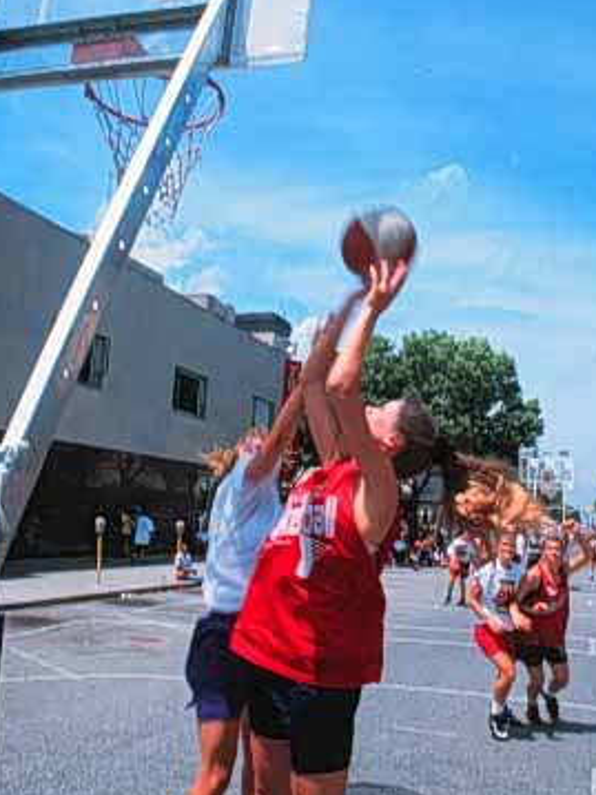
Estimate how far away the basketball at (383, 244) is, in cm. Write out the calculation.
Endpoints: (341, 255), (414, 226)
Actual size ≈ 19.6 cm
Apparent size = sqrt((414 - 341)^2 + (255 - 226)^2) = 79 px
Focal length ≈ 910 px
Distance = focal length * actual size / apparent size = 910 * 19.6 / 79 = 225.8 cm
